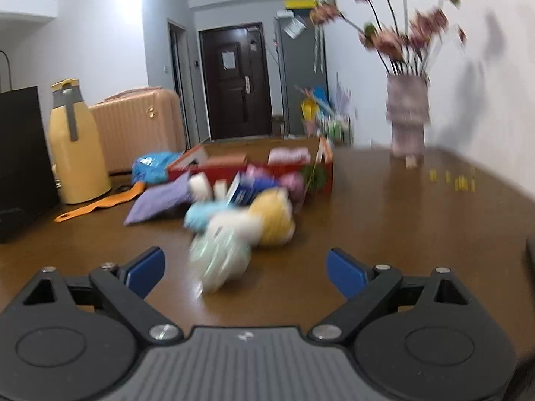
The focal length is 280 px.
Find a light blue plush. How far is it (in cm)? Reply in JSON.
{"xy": [199, 215], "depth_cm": 41.3}
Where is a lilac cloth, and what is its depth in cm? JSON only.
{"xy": [155, 200], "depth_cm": 48.4}
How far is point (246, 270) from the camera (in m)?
0.329
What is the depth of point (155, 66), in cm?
298.1
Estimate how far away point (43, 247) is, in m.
0.408
